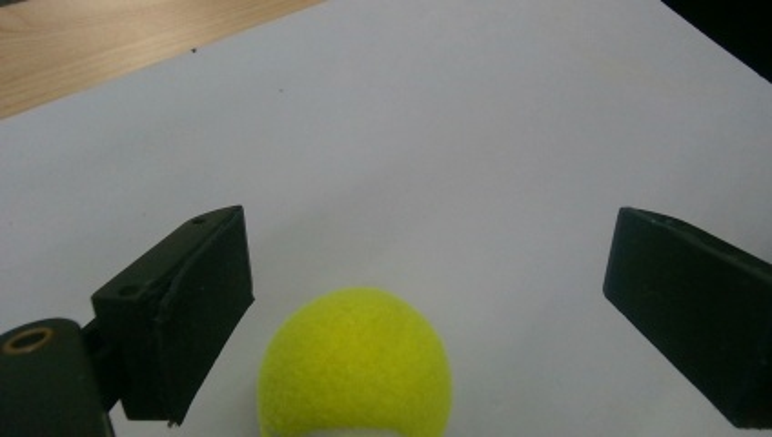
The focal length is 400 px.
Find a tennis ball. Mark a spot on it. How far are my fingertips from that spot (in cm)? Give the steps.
Where the fingertips would meet: at (421, 241), depth ≈ 11.2 cm
Tennis ball: at (355, 377), depth ≈ 11.0 cm
Forward = object depth - fingertip depth = 11.0 - 11.2 = -0.2 cm
Right of the fingertips ≈ -1.9 cm
Down from the fingertips ≈ 3.8 cm
Distance = sqrt(forward^2 + right^2 + down^2) = sqrt((-0.2)^2 + (-1.9)^2 + 3.8^2) = 4.3 cm
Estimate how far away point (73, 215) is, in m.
0.176
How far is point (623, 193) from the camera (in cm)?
25.2
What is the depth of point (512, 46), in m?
0.293
